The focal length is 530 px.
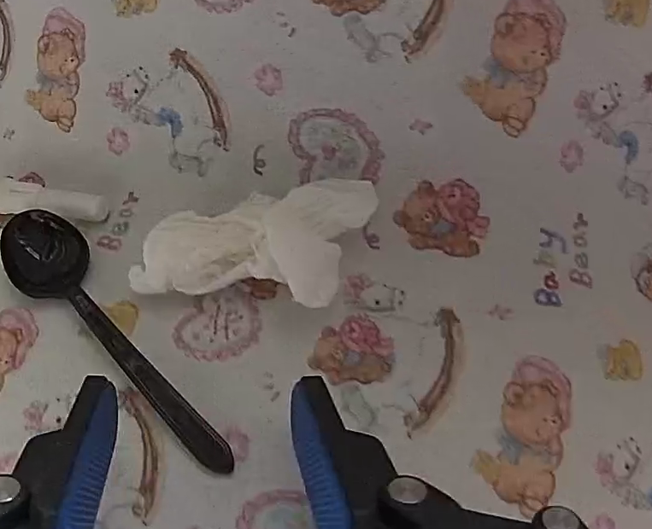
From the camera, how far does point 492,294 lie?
0.167 meters

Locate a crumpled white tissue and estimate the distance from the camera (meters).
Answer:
(257,240), 0.155 meters

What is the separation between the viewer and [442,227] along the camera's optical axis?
18.1cm

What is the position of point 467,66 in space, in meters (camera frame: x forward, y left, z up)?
(0.156, -0.048, 0.062)

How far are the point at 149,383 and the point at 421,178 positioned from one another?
0.113m

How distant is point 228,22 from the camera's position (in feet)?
0.530

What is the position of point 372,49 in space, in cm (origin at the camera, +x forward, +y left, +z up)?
(16.0, -1.7, 6.9)

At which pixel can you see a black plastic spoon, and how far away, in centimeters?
(44,253), 15.5 centimeters

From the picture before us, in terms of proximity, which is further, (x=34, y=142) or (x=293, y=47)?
(x=34, y=142)

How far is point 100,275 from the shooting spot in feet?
0.541

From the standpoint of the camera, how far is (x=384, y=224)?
181mm

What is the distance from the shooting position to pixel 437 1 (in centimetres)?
14.5

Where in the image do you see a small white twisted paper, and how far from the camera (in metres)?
(48,197), 0.175 metres

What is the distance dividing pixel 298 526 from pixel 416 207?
112mm

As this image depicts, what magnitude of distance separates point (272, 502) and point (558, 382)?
0.302 feet

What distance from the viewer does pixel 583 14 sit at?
13.9 cm

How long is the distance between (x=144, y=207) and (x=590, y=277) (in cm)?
16.6

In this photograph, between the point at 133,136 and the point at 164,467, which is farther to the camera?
the point at 133,136

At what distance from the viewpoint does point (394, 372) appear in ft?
0.490

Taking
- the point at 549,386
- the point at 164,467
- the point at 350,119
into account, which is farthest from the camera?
the point at 350,119
